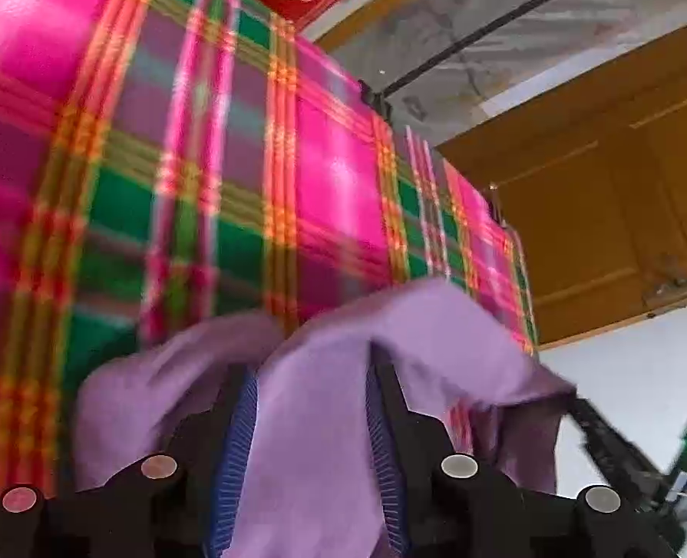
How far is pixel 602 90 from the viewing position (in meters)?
1.51

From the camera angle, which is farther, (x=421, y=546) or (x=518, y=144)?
(x=518, y=144)

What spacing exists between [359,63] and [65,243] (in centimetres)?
170.6

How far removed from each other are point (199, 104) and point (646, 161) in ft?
4.84

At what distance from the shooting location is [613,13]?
53.93 inches

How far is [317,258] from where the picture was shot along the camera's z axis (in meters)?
0.32

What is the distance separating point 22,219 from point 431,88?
1.86m

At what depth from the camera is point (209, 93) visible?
0.29 m

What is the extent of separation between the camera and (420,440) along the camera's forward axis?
0.09 m

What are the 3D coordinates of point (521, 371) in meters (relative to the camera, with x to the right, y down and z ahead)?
(0.149, 0.079, 0.374)

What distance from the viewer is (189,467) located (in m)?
0.08

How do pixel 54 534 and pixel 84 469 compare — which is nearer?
pixel 54 534

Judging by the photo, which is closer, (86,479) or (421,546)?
(421,546)

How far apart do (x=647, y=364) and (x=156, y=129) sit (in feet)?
4.87

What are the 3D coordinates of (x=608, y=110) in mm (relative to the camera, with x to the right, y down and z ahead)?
(973, -597, 1455)

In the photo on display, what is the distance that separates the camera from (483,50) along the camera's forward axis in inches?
63.36

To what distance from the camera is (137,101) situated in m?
0.24
